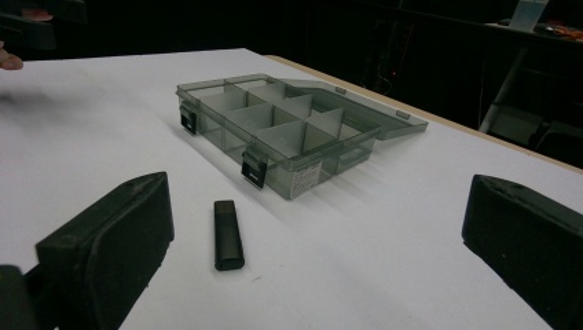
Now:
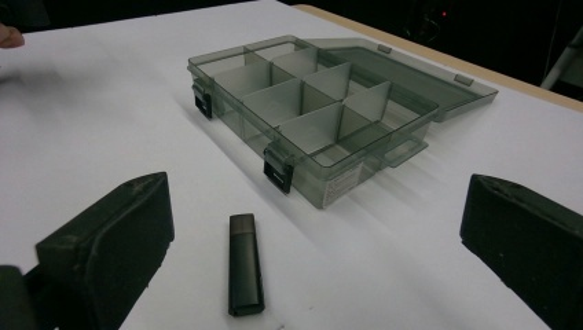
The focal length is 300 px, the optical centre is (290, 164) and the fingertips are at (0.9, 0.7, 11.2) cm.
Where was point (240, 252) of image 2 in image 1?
[224, 224]
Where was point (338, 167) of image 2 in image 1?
[303, 161]
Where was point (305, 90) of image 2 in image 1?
[276, 112]
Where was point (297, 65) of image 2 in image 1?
[269, 94]
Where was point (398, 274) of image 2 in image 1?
[350, 243]
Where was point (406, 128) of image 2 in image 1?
[355, 139]
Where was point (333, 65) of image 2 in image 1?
[298, 96]
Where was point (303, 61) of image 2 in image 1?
[273, 92]
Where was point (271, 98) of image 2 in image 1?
[248, 117]
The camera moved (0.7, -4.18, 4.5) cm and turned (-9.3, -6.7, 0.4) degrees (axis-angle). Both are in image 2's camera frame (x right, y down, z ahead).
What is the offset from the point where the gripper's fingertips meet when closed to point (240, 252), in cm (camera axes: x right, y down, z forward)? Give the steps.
Same point in image 1: (224, 224)
Lens distortion: small
Corrected for the turn = (224, 224) rotated by (9.3, 6.7, -0.4) degrees = (261, 174)
Disparity in y = 174 - 252 = -78 px
Pixels from centre = 174 - 164 = 10 px
Depth = (focal length * move down - pixels from centre * move ahead) / disparity = (300 * (-4.18) - 10 * 4.5) / (-78) = (-1254 - 45) / (-78) = -1299 / (-78) = 16.7 cm
Right of the camera = (x - centre x) * depth / focal length = (240 - 290) * 16.7 / 300 = -2.8 cm
Down from the camera = (y - centre y) * depth / focal length = (252 - 164) * 16.7 / 300 = 4.9 cm
From the fingertips = (right, down, depth) - fingertips = (-2.8, 4.9, 16.7) - (0.9, 0.7, 11.2) = (-3.7, 4.2, 5.5) cm
If I closed now, would that point be between the fingertips? no
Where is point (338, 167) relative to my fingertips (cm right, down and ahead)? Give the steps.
Same point in image 1: (303, 161)
Lens distortion: small
Corrected for the turn = (303, 161) rotated by (9.3, 6.7, -0.4) degrees = (339, 111)
Disparity in y = 111 - 167 = -56 px
Pixels from centre = 111 - 164 = -53 px
Depth = (focal length * move down - pixels from centre * move ahead) / disparity = (300 * (-4.18) - (-53) * 4.5) / (-56) = (-1254 - (-238.5)) / (-56) = -1015.5 / (-56) = 18.1 cm
Right of the camera = (x - centre x) * depth / focal length = (338 - 290) * 18.1 / 300 = 2.9 cm
Down from the camera = (y - centre y) * depth / focal length = (167 - 164) * 18.1 / 300 = 0.2 cm
From the fingertips = (right, down, depth) - fingertips = (2.9, 0.2, 18.1) - (0.9, 0.7, 11.2) = (2.0, -0.5, 6.9) cm
If I closed now, would that point be between the fingertips? no
